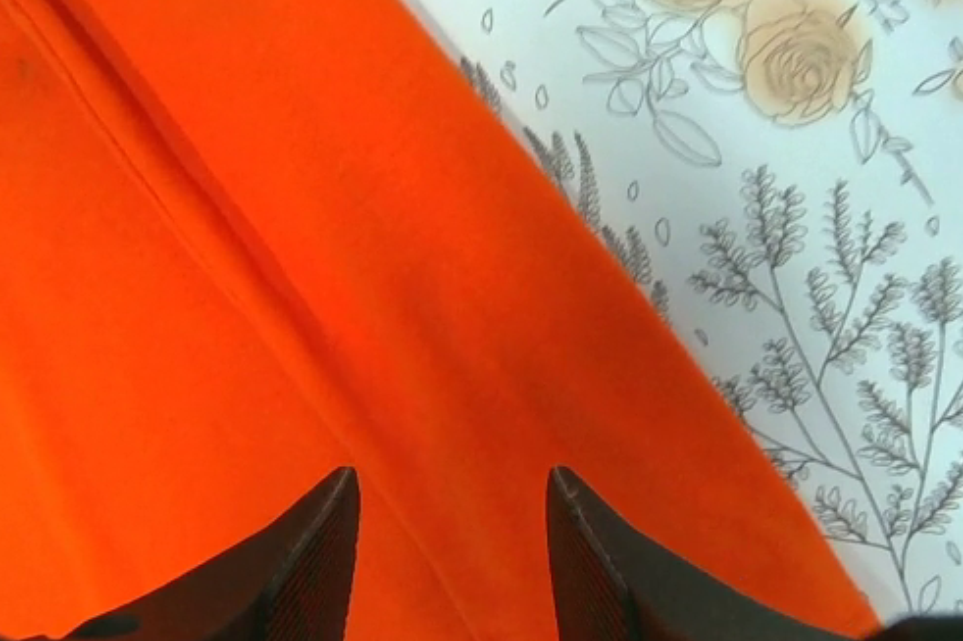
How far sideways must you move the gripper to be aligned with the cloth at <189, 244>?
8.0 cm to the left

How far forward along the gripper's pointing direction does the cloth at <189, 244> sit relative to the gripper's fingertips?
Approx. 9.9 cm

